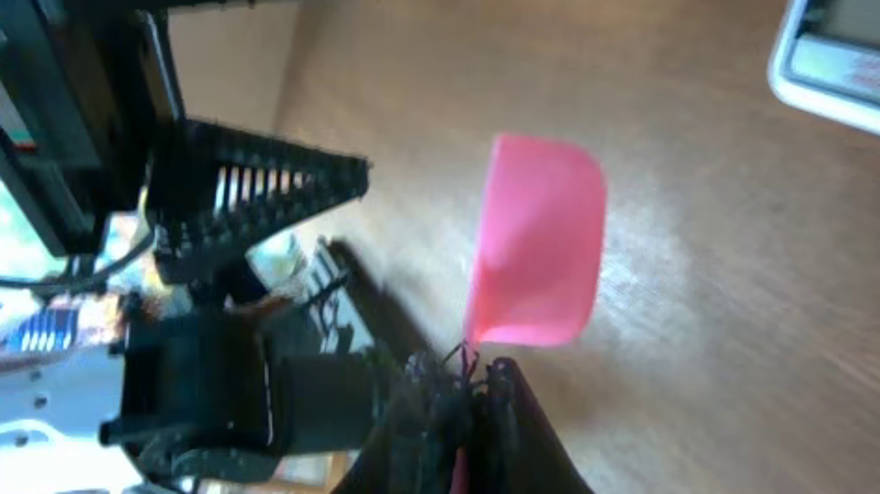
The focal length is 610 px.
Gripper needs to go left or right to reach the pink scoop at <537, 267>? Looks like right.
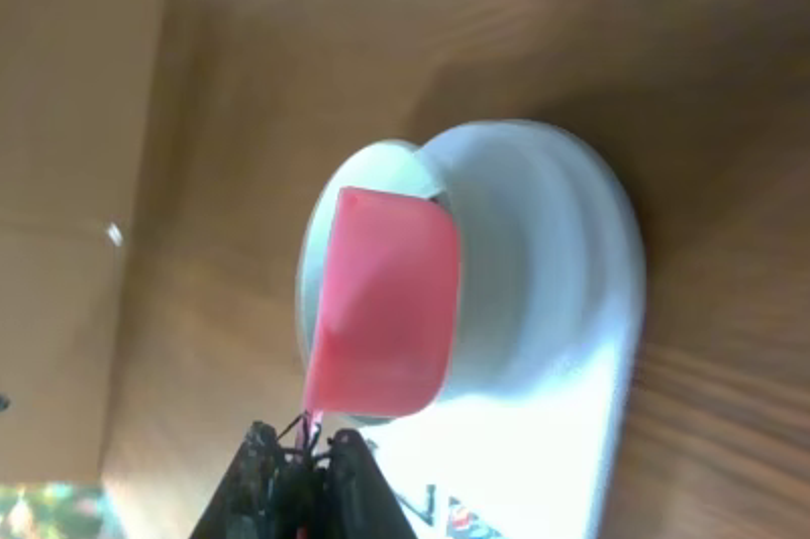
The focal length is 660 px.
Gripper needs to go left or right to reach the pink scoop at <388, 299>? Looks like right.
